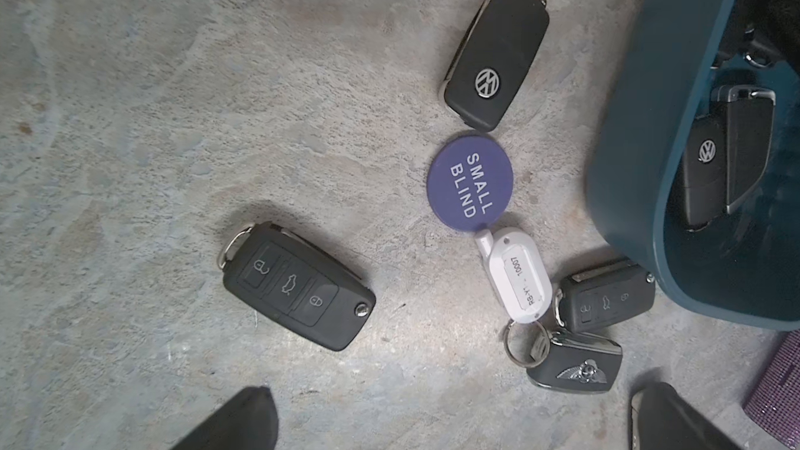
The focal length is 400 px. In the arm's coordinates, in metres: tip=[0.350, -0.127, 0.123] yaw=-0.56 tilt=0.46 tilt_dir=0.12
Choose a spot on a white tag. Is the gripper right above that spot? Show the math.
White tag: at (517, 279)
Going straight down, the gripper lands at: (379, 245)
Offset right in the image ≈ 0.070 m
Offset up in the image ≈ -0.022 m
Image right, in the arm's axes = (cos(yaw), sin(yaw)) = (cos(-0.56), sin(-0.56)) = (0.847, -0.531)
Image up, in the arm's axes = (-sin(yaw), cos(yaw)) = (0.531, 0.847)
Move = offset right × image right + offset up × image up = 0.070 × (0.847, -0.531) + (-0.022) × (0.531, 0.847) = (0.048, -0.056) m
New position = tip + move = (0.350, -0.127) + (0.048, -0.056) = (0.398, -0.183) m
Length of the move = √(0.048² + (-0.056)²) = 0.074 m
Lined up (within 0.02 m)? 0.074 ≥ 0.02, so no
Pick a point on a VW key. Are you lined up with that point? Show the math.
VW key: at (500, 52)
Going straight down, the gripper lands at: (379, 245)
Offset right in the image ≈ 0.055 m
Offset up in the image ≈ 0.086 m
Image right, in the arm's axes = (cos(yaw), sin(yaw)) = (cos(-0.56), sin(-0.56)) = (0.847, -0.531)
Image up, in the arm's axes = (-sin(yaw), cos(yaw)) = (0.531, 0.847)
Move = offset right × image right + offset up × image up = 0.055 × (0.847, -0.531) + 0.086 × (0.531, 0.847) = (0.092, 0.044) m
New position = tip + move = (0.350, -0.127) + (0.092, 0.044) = (0.442, -0.083) m
Length of the move = √(0.092² + 0.044²) = 0.102 m
Lined up (within 0.02 m)? 0.102 ≥ 0.02, so no
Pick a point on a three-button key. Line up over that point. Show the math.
Three-button key: at (296, 290)
Going straight down, the gripper lands at: (379, 245)
Offset right in the image ≈ -0.040 m
Offset up in the image ≈ -0.008 m
Image right, in the arm's axes = (cos(yaw), sin(yaw)) = (cos(-0.56), sin(-0.56)) = (0.847, -0.531)
Image up, in the arm's axes = (-sin(yaw), cos(yaw)) = (0.531, 0.847)
Move = offset right × image right + offset up × image up = -0.040 × (0.847, -0.531) + (-0.008) × (0.531, 0.847) = (-0.038, 0.014) m
New position = tip + move = (0.350, -0.127) + (-0.038, 0.014) = (0.312, -0.113) m
Length of the move = √((-0.038)² + 0.014²) = 0.040 m
Lined up before moving (within 0.02 m)? 0.040 ≥ 0.02, so no
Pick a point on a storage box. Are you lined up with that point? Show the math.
Storage box: at (655, 125)
Going straight down, the gripper lands at: (379, 245)
Offset right in the image ≈ 0.119 m
Offset up in the image ≈ 0.055 m
Image right, in the arm's axes = (cos(yaw), sin(yaw)) = (cos(-0.56), sin(-0.56)) = (0.847, -0.531)
Image up, in the arm's axes = (-sin(yaw), cos(yaw)) = (0.531, 0.847)
Move = offset right × image right + offset up × image up = 0.119 × (0.847, -0.531) + 0.055 × (0.531, 0.847) = (0.130, -0.017) m
New position = tip + move = (0.350, -0.127) + (0.130, -0.017) = (0.480, -0.144) m
Length of the move = √(0.130² + (-0.017)²) = 0.131 m
Lined up (within 0.02 m)? 0.131 ≥ 0.02, so no
